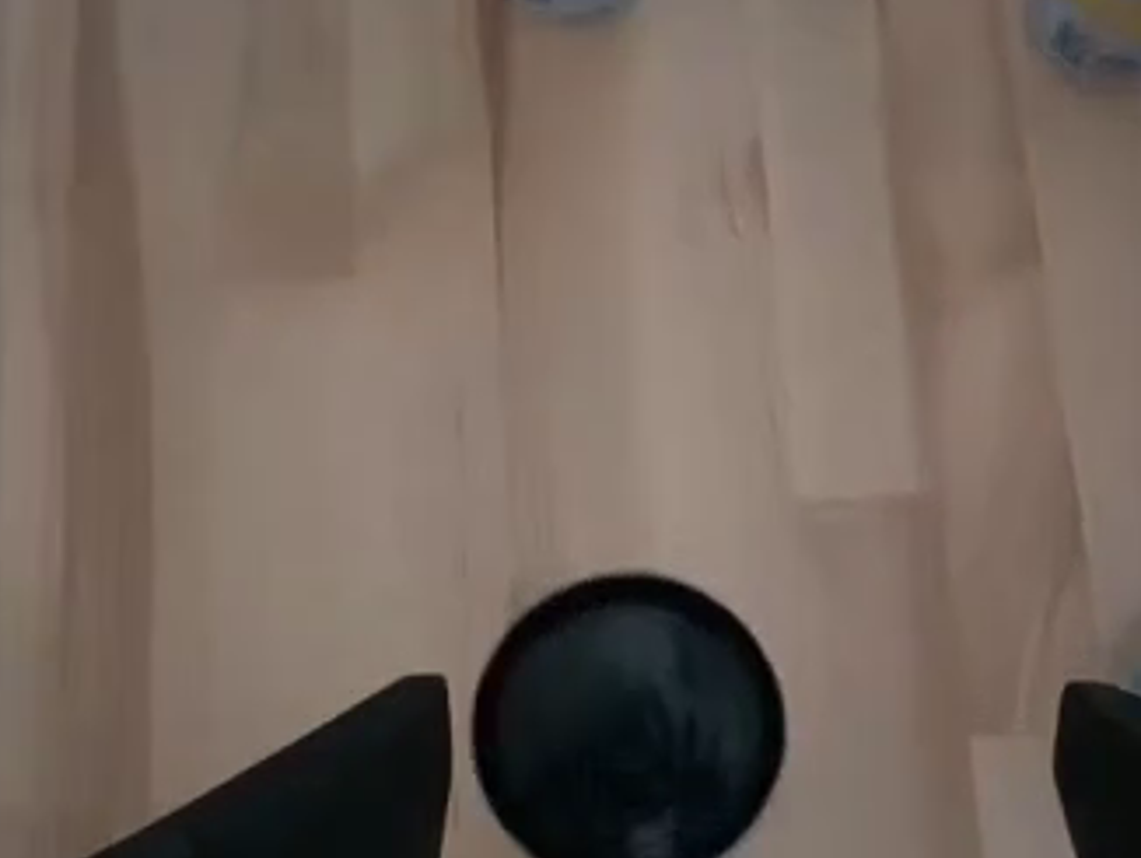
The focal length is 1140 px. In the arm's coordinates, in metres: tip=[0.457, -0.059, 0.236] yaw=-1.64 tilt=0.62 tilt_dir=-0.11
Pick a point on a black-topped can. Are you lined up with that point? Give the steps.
Black-topped can: at (628, 730)
Where the gripper would land, going straight down: (723, 796)
Error right in the picture: about -0.017 m
Error up in the picture: about 0.011 m
Picture right, in the arm's axes = (cos(yaw), sin(yaw)) = (cos(-1.64), sin(-1.64)) = (-0.069, -0.998)
Picture up, in the arm's axes = (-sin(yaw), cos(yaw)) = (0.998, -0.069)
Move = error right * picture right + error up * picture up = -0.017 * (-0.069, -0.998) + 0.011 * (0.998, -0.069) = (0.012, 0.016) m
New position = tip + move = (0.457, -0.059) + (0.012, 0.016) = (0.469, -0.043) m
Distance to move = sqrt(0.012^2 + 0.016^2) = 0.02000 m
Lined up (within 0.02 m)? 0.02000 >= 0.02, so no
